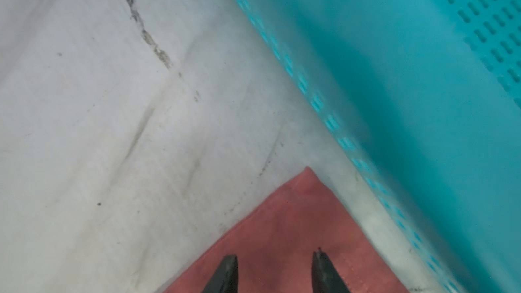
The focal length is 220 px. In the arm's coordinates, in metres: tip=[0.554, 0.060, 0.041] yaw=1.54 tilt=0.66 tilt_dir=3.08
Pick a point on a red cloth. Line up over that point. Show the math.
Red cloth: pixel (300, 220)
Where the gripper would land: (273, 254)
Offset right in the picture ~ 0.015 m
Offset up in the picture ~ 0.015 m
Picture right, in the arm's axes = (cos(yaw), sin(yaw)) = (cos(1.54), sin(1.54)) = (0.031, 1.000)
Picture up, in the arm's axes = (-sin(yaw), cos(yaw)) = (-1.000, 0.031)
Move = offset right * picture right + offset up * picture up = 0.015 * (0.031, 1.000) + 0.015 * (-1.000, 0.031) = (-0.015, 0.015) m
Target = tip + move = (0.554, 0.060) + (-0.015, 0.015) = (0.539, 0.075) m
Distance to move = sqrt((-0.015)**2 + 0.015**2) = 0.021 m
Lined up before the move (within 0.02 m)? 0.021 >= 0.02, so no
